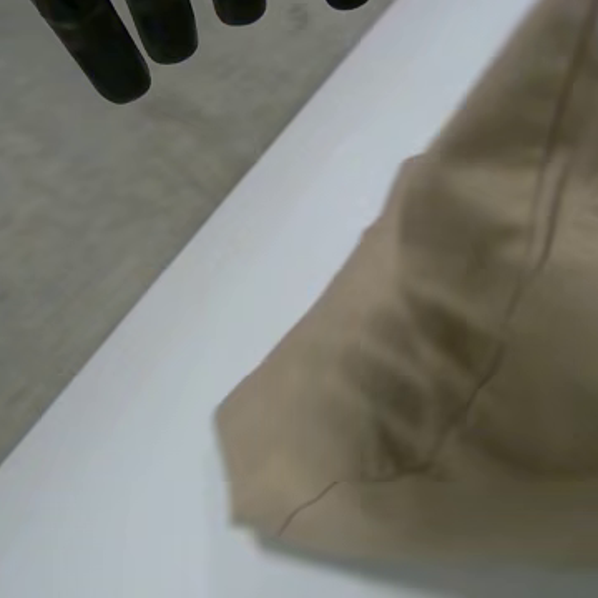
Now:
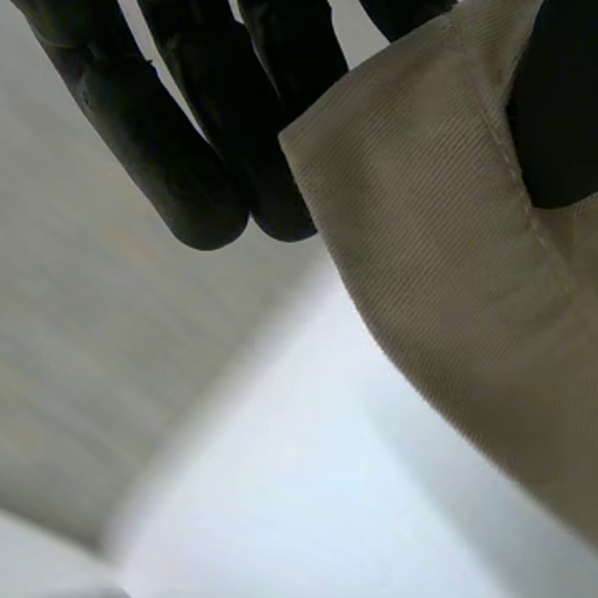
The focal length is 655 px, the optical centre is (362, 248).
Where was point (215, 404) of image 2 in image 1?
out of view
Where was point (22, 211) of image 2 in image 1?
out of view
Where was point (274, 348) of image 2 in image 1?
[26, 459]
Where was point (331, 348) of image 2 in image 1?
[73, 452]
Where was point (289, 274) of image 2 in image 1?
[51, 382]
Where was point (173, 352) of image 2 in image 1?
out of view
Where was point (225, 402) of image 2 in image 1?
out of view
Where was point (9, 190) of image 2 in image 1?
out of view
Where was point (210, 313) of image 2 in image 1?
out of view
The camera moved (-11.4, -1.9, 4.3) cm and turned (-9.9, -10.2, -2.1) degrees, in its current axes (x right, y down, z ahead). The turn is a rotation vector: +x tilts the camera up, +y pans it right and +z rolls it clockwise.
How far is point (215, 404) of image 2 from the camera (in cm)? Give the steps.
In image 1: out of view, so can't triangulate
Estimated depth ≈ 60.2 cm
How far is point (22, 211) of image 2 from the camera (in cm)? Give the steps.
In image 1: out of view, so can't triangulate
Estimated depth ≈ 53.0 cm
